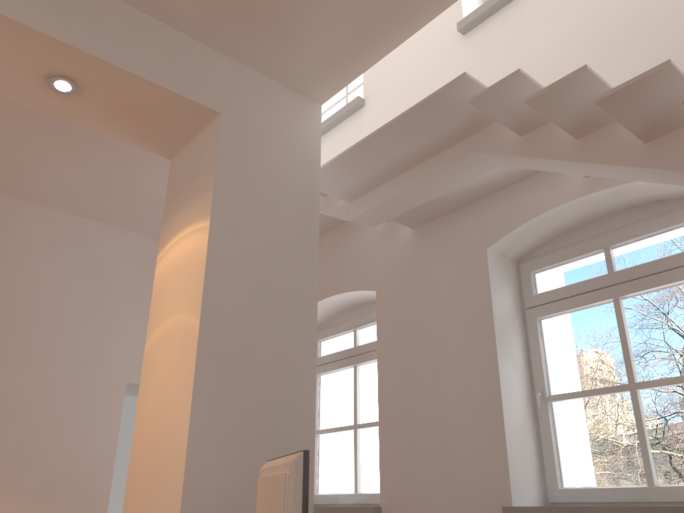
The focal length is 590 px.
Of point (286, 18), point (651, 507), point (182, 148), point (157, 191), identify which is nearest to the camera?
point (651, 507)

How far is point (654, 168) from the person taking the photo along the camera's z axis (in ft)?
8.46

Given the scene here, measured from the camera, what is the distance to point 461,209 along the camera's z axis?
432 cm

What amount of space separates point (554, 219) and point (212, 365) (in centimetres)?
238

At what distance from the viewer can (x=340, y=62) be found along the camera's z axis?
3.47 metres

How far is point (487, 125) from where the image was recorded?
340cm

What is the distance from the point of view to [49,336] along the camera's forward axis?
484 cm

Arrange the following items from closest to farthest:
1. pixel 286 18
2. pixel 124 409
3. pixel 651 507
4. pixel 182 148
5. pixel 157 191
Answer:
pixel 651 507 < pixel 286 18 < pixel 182 148 < pixel 157 191 < pixel 124 409

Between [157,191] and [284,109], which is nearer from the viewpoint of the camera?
[284,109]

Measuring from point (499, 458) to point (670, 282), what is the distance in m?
1.43

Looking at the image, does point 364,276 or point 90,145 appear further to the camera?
point 364,276

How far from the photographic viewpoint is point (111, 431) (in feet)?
16.2

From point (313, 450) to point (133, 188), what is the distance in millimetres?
2865

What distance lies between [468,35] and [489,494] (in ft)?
11.2

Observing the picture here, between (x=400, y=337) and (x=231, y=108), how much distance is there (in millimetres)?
2127

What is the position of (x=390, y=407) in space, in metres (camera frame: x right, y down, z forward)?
(0.36, 1.11, 4.36)

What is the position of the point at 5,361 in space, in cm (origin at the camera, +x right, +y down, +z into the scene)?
(-260, 81, 458)

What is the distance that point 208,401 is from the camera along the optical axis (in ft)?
8.87

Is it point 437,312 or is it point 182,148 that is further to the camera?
point 437,312

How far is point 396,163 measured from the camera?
3.78 meters

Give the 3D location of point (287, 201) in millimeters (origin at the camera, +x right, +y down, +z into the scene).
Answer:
(-312, -315, 3391)

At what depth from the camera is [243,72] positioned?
3.47m

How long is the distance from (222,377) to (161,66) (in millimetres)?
1639
